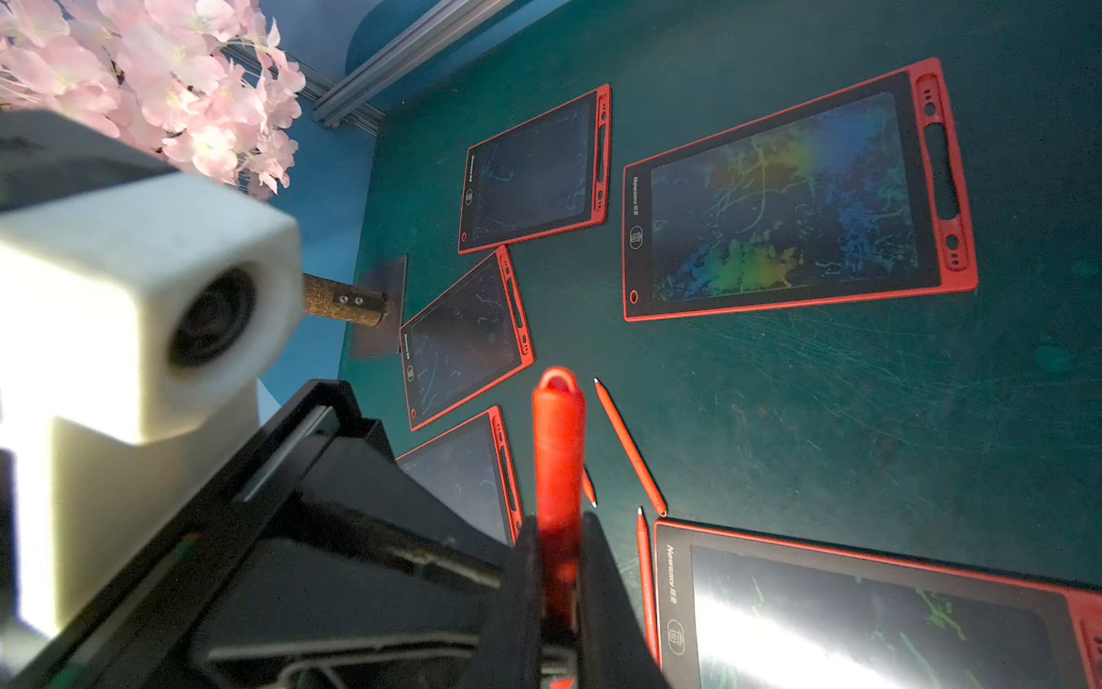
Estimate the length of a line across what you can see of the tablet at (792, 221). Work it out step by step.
Actual size ≈ 14.4 cm
Edges: (781, 112), (802, 305)
Apparent size = √((802 − 781)² + (305 − 112)²) = 194 px
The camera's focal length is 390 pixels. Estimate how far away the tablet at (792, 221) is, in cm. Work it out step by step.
Distance = focal length × actual size ÷ apparent size = 390 × 14.4 ÷ 194 = 28.9 cm
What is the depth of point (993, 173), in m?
0.226
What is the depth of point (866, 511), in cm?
23.6
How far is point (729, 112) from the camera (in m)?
0.328
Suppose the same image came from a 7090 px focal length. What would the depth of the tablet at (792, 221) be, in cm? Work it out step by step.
Distance = focal length × actual size ÷ apparent size = 7090 × 14.4 ÷ 194 = 526.3 cm
